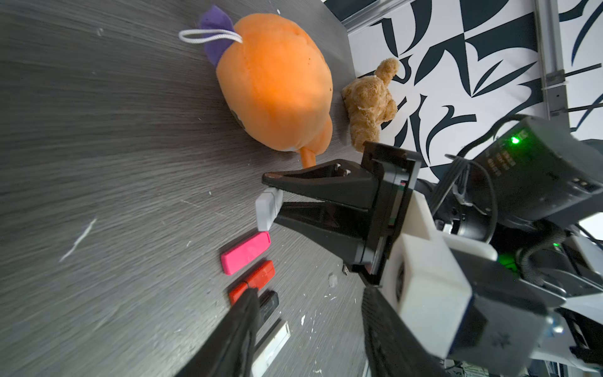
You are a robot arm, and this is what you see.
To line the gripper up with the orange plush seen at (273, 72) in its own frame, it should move 1.0 inches left and 3.3 inches up.
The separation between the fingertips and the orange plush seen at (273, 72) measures 5.8 inches.
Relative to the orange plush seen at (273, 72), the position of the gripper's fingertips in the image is lower.
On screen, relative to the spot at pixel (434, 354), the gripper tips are higher.
